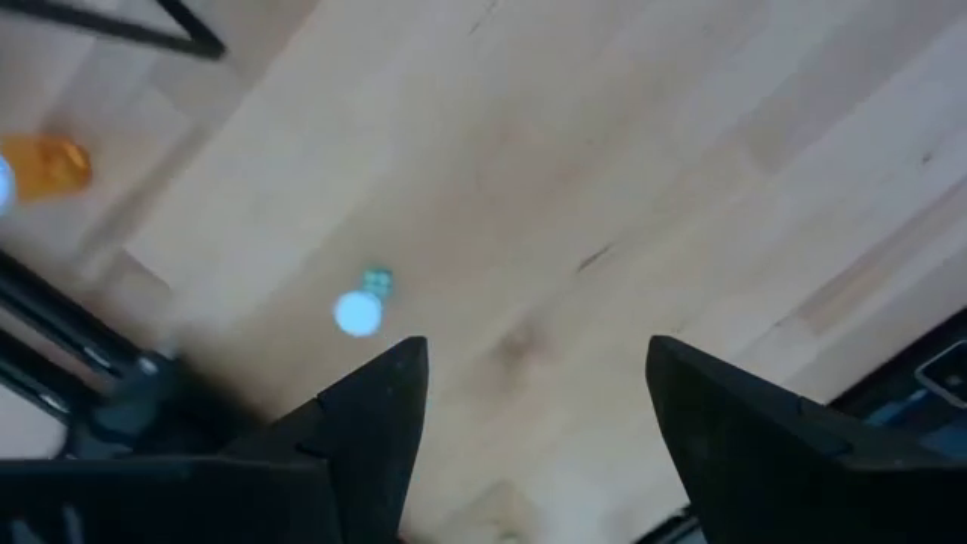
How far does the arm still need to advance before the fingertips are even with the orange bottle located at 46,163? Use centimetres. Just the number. 19.9
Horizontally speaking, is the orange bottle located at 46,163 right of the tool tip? no
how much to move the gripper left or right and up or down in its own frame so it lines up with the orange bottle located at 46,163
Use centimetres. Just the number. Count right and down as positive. -27.6, -2.0
